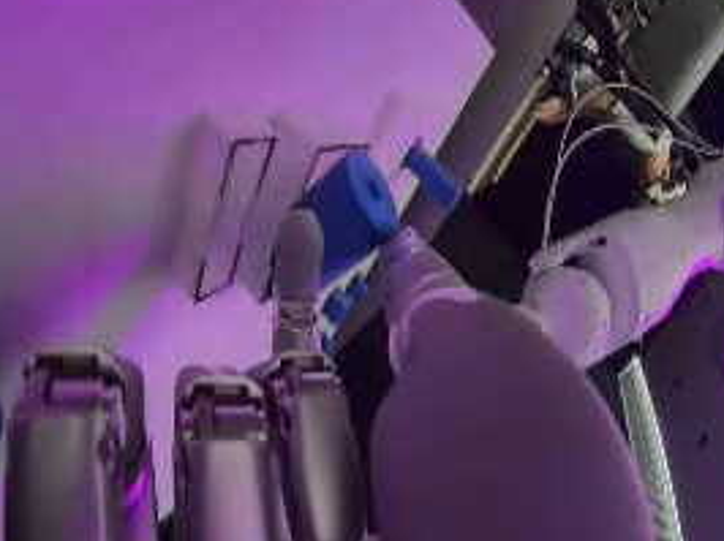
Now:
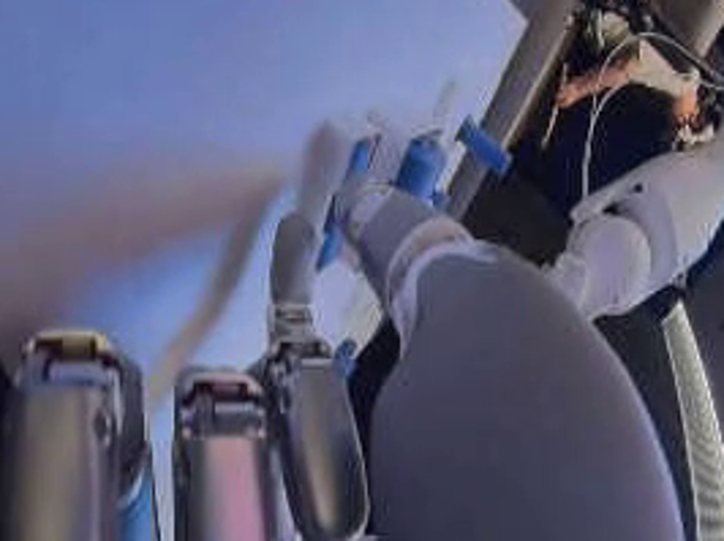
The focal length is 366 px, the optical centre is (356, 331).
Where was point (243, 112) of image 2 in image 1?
[75, 96]
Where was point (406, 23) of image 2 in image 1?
[327, 11]
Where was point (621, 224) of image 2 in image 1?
[582, 277]
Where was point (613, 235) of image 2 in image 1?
[572, 288]
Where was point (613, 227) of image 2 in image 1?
[573, 280]
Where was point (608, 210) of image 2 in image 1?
[568, 262]
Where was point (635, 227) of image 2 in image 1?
[596, 281]
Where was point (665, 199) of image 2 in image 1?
[630, 254]
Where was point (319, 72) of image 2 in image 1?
[192, 53]
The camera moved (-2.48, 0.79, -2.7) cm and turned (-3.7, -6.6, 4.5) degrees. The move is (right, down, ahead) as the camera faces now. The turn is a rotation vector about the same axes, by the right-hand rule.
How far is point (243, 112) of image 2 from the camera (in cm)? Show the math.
Same point in image 1: (75, 96)
Lens distortion: too large to triangulate
Depth by eye ~ 8.8 cm
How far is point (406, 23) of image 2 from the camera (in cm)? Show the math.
Same point in image 1: (327, 11)
Lens distortion: too large to triangulate
Depth by eye ~ 12.6 cm
